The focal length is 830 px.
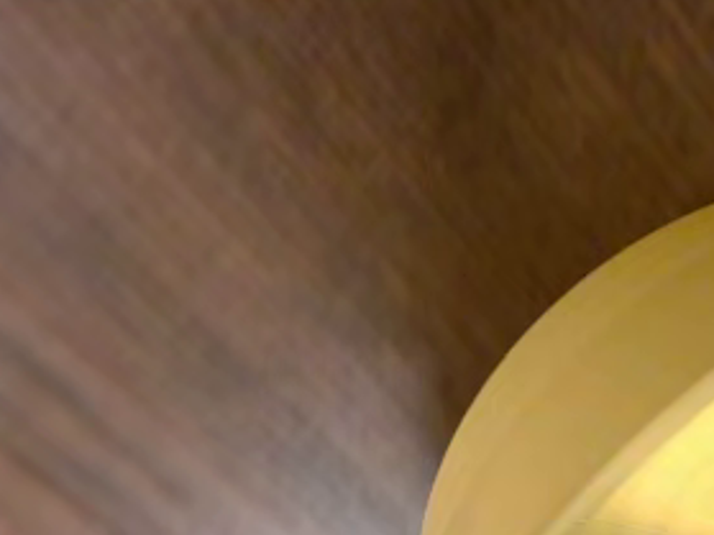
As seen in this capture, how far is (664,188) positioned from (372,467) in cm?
5.5

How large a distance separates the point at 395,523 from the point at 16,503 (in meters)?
0.054

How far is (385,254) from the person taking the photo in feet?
0.349

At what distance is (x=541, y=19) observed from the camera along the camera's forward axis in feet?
0.315

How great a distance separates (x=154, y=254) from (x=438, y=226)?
0.036 metres

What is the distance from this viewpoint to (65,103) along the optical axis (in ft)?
0.331

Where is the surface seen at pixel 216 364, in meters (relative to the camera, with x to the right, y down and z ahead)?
(-0.018, 0.013, 0.112)

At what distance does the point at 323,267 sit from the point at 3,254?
4.0 cm

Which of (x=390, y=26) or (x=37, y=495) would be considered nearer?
(x=390, y=26)

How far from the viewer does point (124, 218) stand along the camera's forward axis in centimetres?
10.6

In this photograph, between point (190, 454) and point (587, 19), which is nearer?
point (587, 19)

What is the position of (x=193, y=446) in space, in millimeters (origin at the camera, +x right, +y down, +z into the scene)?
(-23, 25, 116)

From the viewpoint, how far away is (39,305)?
0.360 ft

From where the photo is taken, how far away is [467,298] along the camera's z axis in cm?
10.8

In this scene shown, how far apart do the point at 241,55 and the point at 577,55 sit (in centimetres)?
3.9

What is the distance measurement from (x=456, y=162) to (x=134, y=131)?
0.038 meters

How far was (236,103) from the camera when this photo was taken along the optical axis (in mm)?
100

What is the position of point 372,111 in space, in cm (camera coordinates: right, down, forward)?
(0.2, -1.8, 10.0)

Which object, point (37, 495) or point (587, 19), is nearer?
point (587, 19)

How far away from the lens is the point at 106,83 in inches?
3.94

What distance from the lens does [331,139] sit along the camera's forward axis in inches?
4.00
